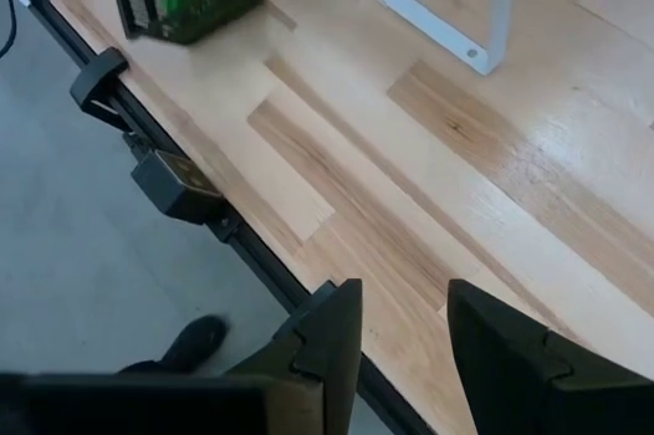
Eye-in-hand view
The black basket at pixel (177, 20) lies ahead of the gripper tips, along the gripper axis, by 10.4 in.
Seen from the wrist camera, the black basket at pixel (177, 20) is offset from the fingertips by 6.4 in to the left.
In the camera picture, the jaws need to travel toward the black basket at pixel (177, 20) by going up.
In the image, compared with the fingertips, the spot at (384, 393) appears lower.
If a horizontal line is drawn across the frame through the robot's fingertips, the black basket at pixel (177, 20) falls above it.
